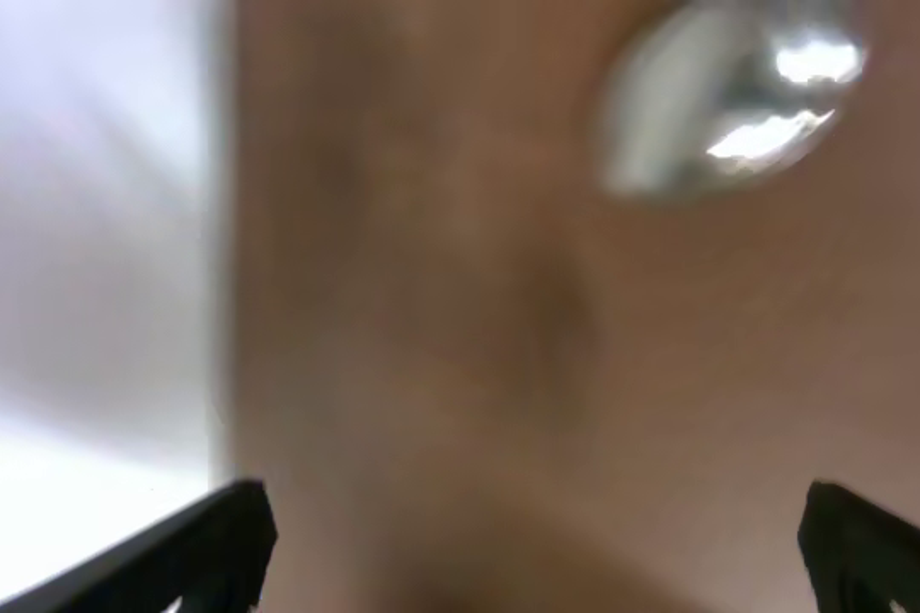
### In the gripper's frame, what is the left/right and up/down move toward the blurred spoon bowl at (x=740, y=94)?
5.2cm to the right, 6.2cm up

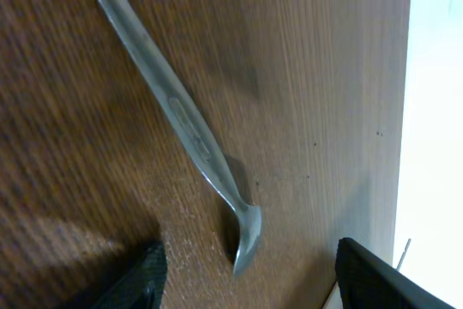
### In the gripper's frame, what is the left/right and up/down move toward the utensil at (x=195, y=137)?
1.8cm to the left, 3.7cm up

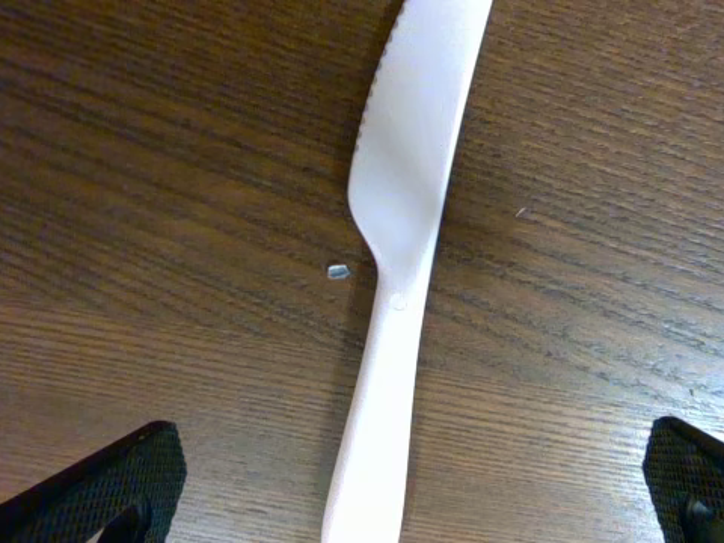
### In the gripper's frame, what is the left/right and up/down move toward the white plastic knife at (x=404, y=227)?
0.2cm to the left, 3.1cm up

